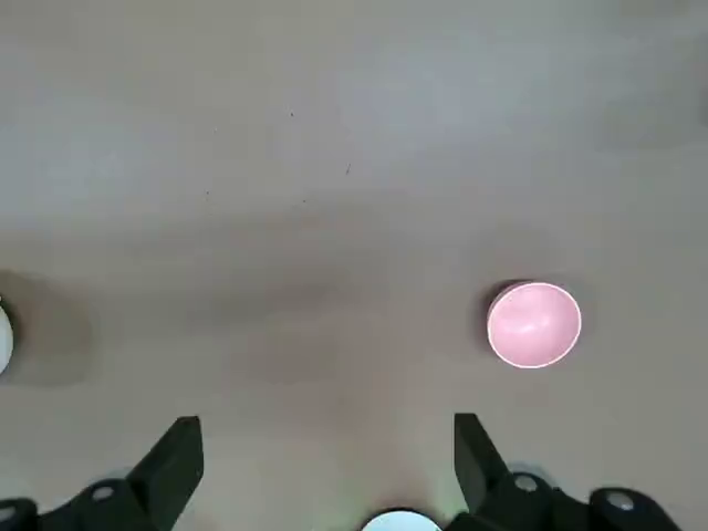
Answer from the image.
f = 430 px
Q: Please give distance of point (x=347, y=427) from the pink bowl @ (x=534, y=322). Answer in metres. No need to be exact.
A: 0.32 m
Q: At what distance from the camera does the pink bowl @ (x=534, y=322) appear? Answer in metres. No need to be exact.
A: 0.60 m
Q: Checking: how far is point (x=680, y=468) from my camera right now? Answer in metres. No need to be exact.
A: 0.66 m
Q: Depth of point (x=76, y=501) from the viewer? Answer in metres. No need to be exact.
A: 0.09 m
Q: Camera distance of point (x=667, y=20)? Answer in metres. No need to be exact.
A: 0.51 m
